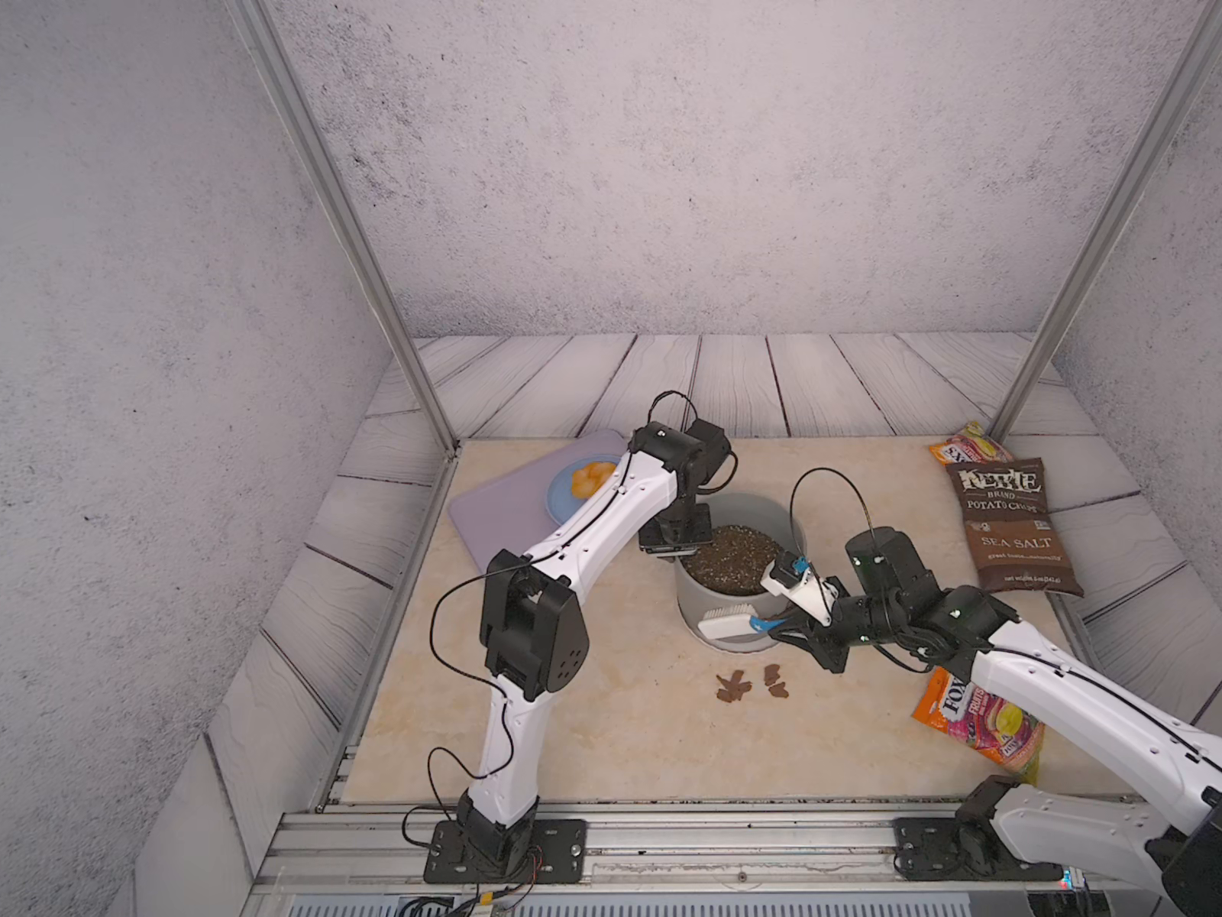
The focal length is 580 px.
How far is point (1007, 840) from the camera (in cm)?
62.1
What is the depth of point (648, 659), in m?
0.931
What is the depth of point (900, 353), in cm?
111.2
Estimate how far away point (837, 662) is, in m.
0.673
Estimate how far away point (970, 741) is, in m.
0.819
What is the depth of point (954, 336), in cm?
108.2
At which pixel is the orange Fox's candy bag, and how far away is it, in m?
(973, 446), 1.177 m
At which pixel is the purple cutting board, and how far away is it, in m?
(497, 515), 1.124 m
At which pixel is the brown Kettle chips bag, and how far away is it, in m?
(1013, 542), 1.034 m
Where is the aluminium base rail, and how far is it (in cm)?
(925, 847), 74.2 cm
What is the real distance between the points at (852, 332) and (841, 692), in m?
0.636
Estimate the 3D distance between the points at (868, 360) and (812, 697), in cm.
63.5
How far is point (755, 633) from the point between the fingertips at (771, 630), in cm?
2.6
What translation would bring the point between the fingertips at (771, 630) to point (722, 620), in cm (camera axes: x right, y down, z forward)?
-6.1, 0.2, 5.9
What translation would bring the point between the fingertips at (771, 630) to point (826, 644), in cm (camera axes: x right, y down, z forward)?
5.1, -0.7, -9.3
